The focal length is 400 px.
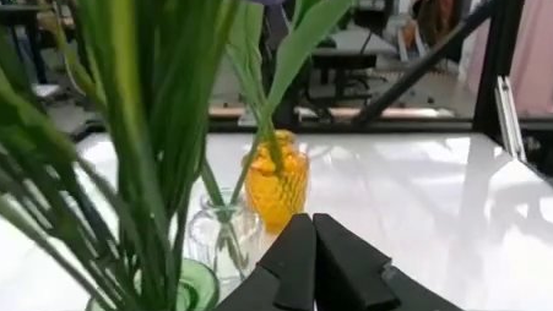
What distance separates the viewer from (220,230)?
0.30m

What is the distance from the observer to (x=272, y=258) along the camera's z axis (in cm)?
7.8

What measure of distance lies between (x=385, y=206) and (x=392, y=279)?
1.430 feet

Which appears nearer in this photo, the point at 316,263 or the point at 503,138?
the point at 316,263

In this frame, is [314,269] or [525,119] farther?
[525,119]

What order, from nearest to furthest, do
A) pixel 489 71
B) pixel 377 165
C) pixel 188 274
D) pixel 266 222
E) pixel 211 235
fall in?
1. pixel 188 274
2. pixel 211 235
3. pixel 266 222
4. pixel 377 165
5. pixel 489 71

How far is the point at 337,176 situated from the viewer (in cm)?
56.4

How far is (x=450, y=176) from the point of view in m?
0.56

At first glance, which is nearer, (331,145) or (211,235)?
(211,235)

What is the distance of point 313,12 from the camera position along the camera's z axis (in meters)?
0.22

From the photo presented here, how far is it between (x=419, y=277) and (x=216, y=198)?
0.679ft

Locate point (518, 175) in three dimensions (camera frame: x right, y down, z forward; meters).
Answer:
(0.339, 0.029, 0.553)

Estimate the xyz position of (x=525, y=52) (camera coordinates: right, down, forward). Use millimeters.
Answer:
(2271, -944, 3638)

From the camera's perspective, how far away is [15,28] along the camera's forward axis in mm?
4155

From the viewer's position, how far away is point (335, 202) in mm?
497

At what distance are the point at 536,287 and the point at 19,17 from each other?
4.92 metres

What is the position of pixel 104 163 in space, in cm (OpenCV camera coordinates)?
(-27.2, 1.3, 62.7)

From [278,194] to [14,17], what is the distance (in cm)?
470.9

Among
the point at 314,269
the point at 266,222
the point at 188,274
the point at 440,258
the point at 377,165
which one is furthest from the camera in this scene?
the point at 377,165

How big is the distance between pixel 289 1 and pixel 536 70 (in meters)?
3.97

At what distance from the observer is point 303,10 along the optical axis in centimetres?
23.8

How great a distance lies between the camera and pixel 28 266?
389 mm

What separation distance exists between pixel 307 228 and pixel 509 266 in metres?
0.37
